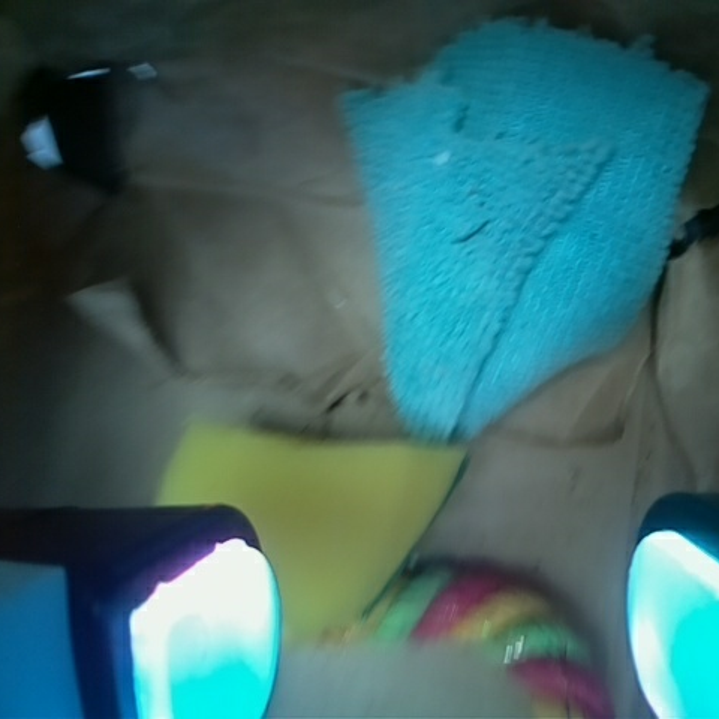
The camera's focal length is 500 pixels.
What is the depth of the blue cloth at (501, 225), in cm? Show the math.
Real size ~ 5.5 cm
Opposite edges: (377, 246), (676, 196)
Apparent size = sqrt((676 - 377)**2 + (246 - 196)**2) = 303 px
Distance = focal length * real size / apparent size = 500 * 5.5 / 303 = 9.1 cm
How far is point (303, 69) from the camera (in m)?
0.101
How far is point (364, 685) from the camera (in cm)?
12.0
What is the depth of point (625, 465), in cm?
12.9
